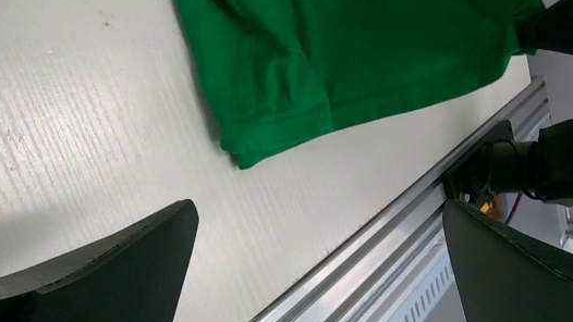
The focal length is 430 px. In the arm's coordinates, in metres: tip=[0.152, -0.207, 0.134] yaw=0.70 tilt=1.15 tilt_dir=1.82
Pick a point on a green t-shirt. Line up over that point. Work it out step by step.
Green t-shirt: pixel (338, 10)
Spot straight below the gripper: (160, 201)
Gap right in the picture ≈ 0.109 m
Gap up in the picture ≈ 0.133 m
Picture right, in the arm's axes = (cos(yaw), sin(yaw)) = (cos(0.70), sin(0.70)) = (0.765, 0.644)
Picture up, in the arm's axes = (-sin(yaw), cos(yaw)) = (-0.644, 0.765)
Move = gap right × picture right + gap up × picture up = 0.109 × (0.765, 0.644) + 0.133 × (-0.644, 0.765) = (-0.002, 0.172) m
Target = tip + move = (0.152, -0.207) + (-0.002, 0.172) = (0.150, -0.035) m
Length of the move = √((-0.002)² + 0.172²) = 0.172 m
Lined up before the move (within 0.02 m)? 0.172 ≥ 0.02, so no
